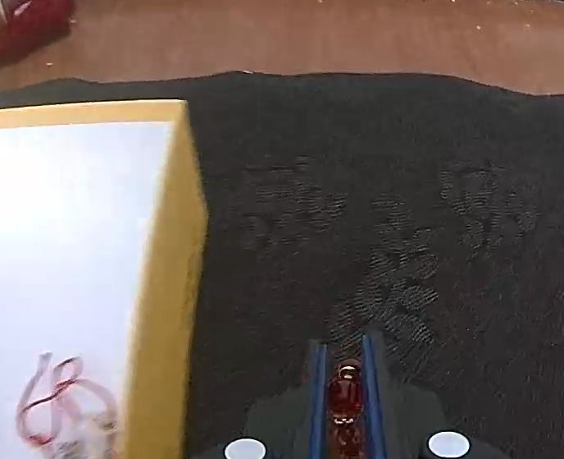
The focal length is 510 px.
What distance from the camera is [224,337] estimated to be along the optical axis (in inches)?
12.53

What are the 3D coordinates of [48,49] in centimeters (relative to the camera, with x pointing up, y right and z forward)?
(51.3, -68.9, 128.7)

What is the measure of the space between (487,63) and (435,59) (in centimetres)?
14.8

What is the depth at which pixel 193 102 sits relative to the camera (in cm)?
45.2

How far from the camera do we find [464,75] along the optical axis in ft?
3.880

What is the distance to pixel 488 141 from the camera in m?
0.417

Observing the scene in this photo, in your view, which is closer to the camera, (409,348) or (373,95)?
(409,348)

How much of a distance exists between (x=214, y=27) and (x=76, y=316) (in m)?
1.160

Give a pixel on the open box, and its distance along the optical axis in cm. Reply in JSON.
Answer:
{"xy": [170, 268], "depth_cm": 26.5}

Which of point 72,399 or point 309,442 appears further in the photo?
point 72,399

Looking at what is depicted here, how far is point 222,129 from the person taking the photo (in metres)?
0.428

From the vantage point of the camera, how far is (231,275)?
0.345 m

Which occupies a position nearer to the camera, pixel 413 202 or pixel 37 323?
pixel 37 323

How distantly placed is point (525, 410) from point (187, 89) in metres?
0.396

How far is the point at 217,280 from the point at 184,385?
0.079m

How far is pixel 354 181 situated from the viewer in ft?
1.280

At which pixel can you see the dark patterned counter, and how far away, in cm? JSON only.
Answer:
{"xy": [540, 250], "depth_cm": 34.9}

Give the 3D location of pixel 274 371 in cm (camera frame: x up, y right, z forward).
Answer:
(-8.8, -0.6, 30.4)

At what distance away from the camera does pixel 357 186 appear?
387 millimetres
